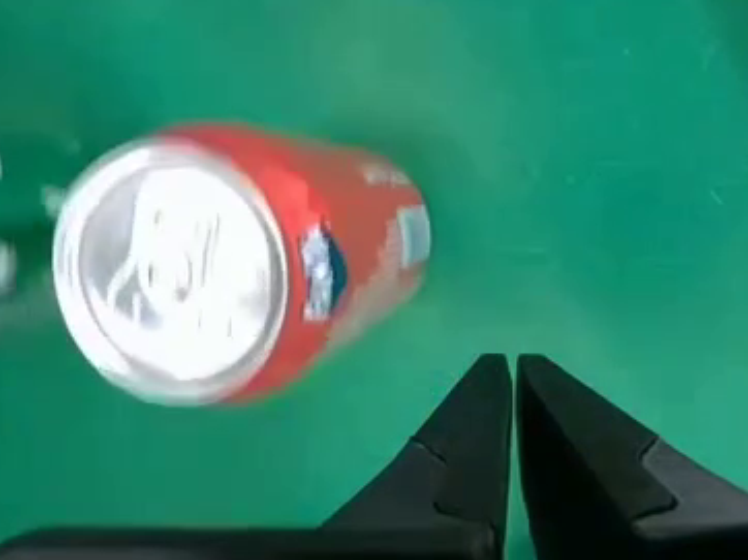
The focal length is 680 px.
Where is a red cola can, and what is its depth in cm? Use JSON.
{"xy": [244, 234], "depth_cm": 13.7}
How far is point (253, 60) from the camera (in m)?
0.258
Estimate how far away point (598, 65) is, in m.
0.236
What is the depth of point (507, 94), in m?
0.243
